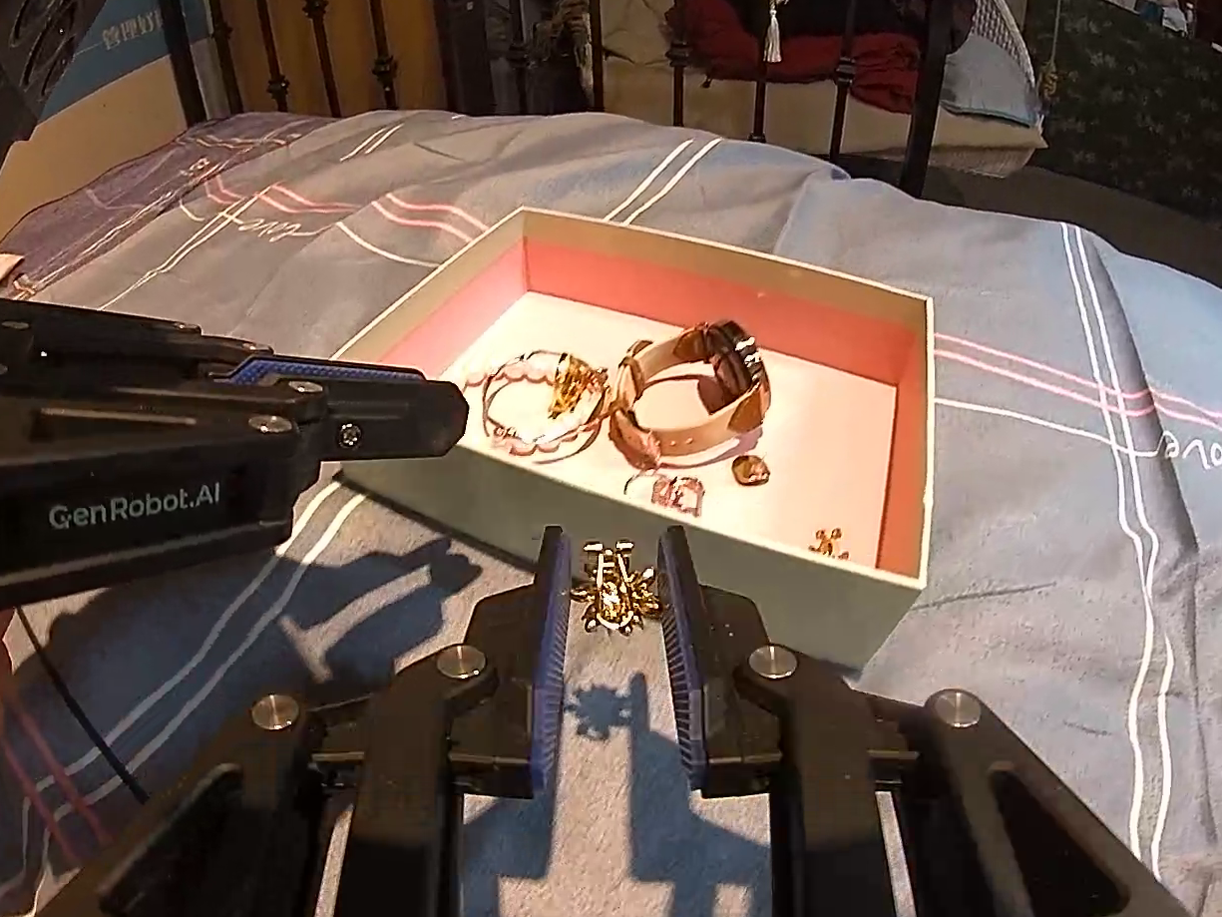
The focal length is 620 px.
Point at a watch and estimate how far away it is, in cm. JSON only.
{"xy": [724, 347], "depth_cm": 23.3}
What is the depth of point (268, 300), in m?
0.306
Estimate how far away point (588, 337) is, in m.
0.288
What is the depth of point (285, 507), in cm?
8.0
